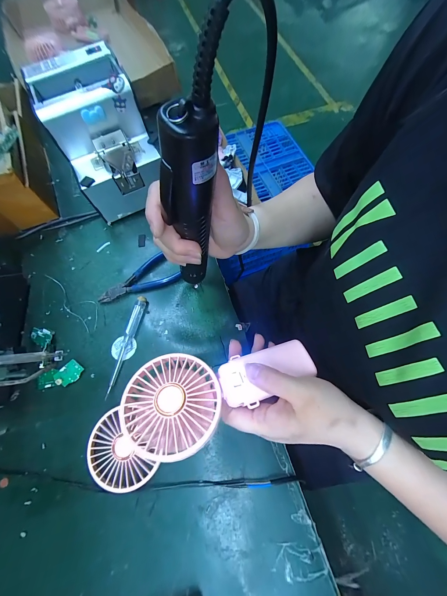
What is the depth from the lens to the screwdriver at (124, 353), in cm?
32.4
